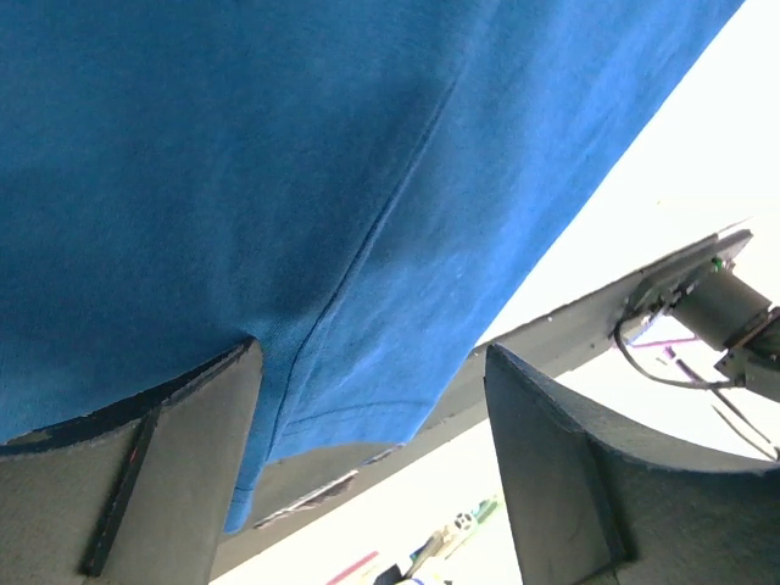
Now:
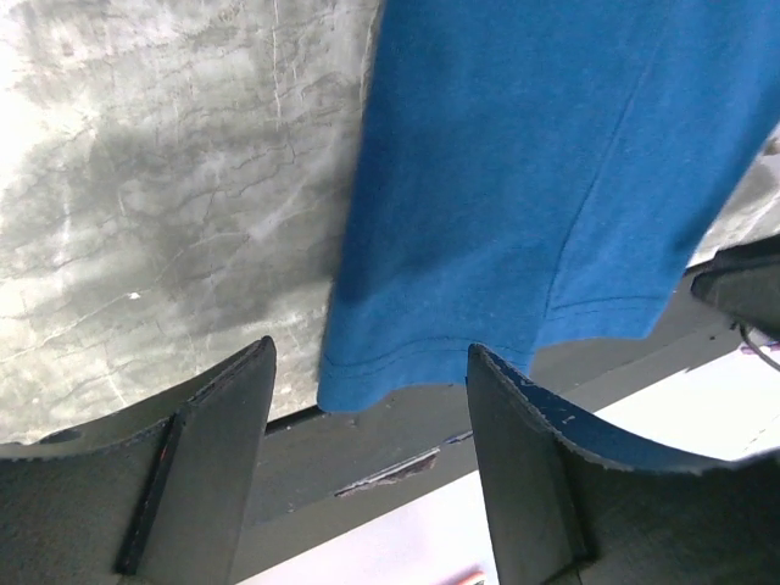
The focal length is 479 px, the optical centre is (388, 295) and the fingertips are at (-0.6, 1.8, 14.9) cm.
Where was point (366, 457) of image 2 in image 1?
[289, 488]
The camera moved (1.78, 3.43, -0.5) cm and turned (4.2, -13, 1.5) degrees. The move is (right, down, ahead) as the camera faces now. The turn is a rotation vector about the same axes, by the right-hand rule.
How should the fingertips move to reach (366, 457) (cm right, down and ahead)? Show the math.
Same point in image 1: (289, 488)
Lens distortion: small
Corrected for the turn = (289, 488) rotated by (-4.2, 13, -1.5) degrees = (403, 527)
Shift in y = 527 - 457 = 70 px
Pixels from centre = 527 - 295 = 232 px
Depth = (focal length * move down - pixels from centre * move ahead) / shift = (479 * 3.43 - 232 * (-0.5)) / 70 = (1642.97 - (-116)) / 70 = 1758.97 / 70 = 25.1 cm
Right of the camera = (x - centre x) * depth / focal length = (366 - 388) * 25.1 / 479 = -1.2 cm
Down from the camera = (y - centre y) * depth / focal length = (457 - 295) * 25.1 / 479 = 8.5 cm
Offset = (right, down, depth) - fingertips = (-1.2, 8.5, 25.1) - (-0.6, 1.8, 14.9) = (-0.6, 6.7, 10.2) cm
Would closing now pinch that exact spot? no
